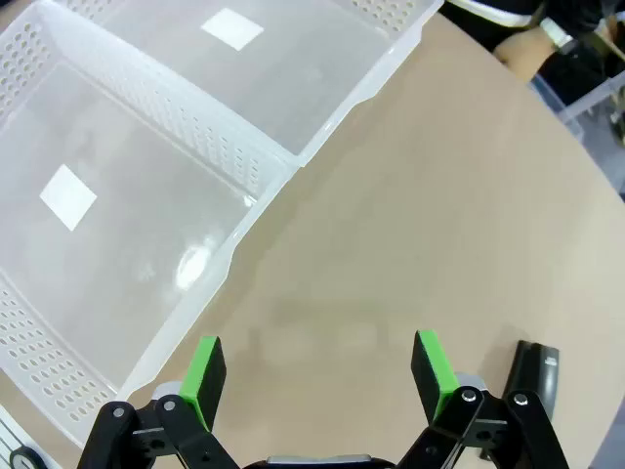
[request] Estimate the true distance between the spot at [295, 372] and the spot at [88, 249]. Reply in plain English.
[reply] The segment joining the spot at [295, 372] and the spot at [88, 249] has a length of 18.5 centimetres.
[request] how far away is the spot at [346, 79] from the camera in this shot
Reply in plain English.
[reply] Along the camera's viewing axis, the spot at [346, 79] is 28.8 centimetres out.
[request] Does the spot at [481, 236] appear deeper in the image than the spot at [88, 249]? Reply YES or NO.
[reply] YES
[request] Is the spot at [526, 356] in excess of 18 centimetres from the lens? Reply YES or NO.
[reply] YES
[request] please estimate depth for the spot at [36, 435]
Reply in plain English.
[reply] Looking through the camera, the spot at [36, 435] is about 20.4 centimetres away.
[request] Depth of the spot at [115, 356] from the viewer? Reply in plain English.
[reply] Seen from the camera, the spot at [115, 356] lies at a depth of 22.9 centimetres.
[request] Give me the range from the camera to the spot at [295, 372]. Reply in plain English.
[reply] The range from the camera to the spot at [295, 372] is 25.0 centimetres.
